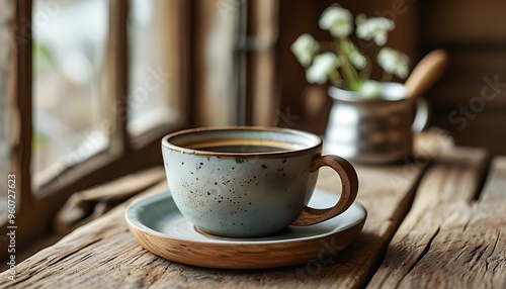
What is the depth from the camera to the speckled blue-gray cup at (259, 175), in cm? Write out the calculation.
Edge pixels: (166, 179), (358, 179)
Physical size parallel to the image plane ≈ 13.2 cm
Apparent size = 358 - 166 = 192 px
Focal length ≈ 1020 px
Distance from the camera = focal length × physical size / apparent size = 1020 × 13.2 / 192 = 70.1 cm
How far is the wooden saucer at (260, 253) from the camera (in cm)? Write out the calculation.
Edge pixels: (125, 221), (367, 218)
Physical size parallel to the image plane ≈ 16.5 cm
Apparent size = √((367 - 125)² + (221 - 218)²) = 242 px
Distance from the camera = focal length × physical size / apparent size = 1020 × 16.5 / 242 = 69.5 cm
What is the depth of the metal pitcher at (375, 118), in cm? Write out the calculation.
Edge pixels: (324, 134), (413, 134)
Physical size parallel to the image plane ≈ 9.0 cm
Apparent size = 413 - 324 = 89 px
Distance from the camera = focal length × physical size / apparent size = 1020 × 9.0 / 89 = 103.1 cm
